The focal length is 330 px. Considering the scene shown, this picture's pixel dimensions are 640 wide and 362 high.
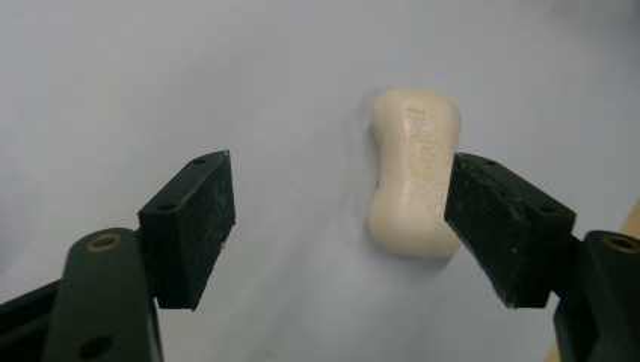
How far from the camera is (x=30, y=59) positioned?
0.688ft

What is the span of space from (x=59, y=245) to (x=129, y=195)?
0.04m

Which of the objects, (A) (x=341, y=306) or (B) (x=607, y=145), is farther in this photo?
(B) (x=607, y=145)

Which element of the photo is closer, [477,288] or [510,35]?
[477,288]

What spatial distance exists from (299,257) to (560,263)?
12.7 centimetres

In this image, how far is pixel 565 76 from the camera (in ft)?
0.74

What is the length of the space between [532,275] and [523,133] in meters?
0.17

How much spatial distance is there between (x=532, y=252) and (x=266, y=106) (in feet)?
0.56

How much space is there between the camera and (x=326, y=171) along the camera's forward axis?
7.68 inches

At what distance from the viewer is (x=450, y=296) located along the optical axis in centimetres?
17.6

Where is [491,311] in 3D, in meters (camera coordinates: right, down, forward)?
(0.092, 0.070, 0.174)

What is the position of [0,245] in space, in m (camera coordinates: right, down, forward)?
(-0.171, 0.034, 0.174)

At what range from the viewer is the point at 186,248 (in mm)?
74

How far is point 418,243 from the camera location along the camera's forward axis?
6.27 inches

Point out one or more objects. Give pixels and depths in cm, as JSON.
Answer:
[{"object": "soap", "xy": [412, 181], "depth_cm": 16.3}]

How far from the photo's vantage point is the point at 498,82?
220 millimetres

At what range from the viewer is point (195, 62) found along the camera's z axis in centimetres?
21.4
